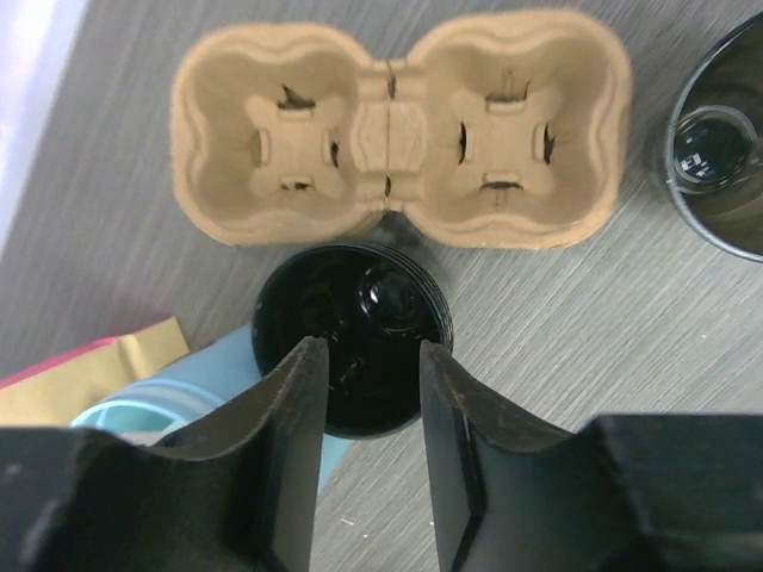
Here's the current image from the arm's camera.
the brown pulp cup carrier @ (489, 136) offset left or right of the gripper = 6.2 centimeters right
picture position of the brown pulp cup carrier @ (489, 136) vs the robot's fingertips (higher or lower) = higher
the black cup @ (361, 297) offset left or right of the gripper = 0.8 centimeters left
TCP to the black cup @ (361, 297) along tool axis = 8.9 centimeters
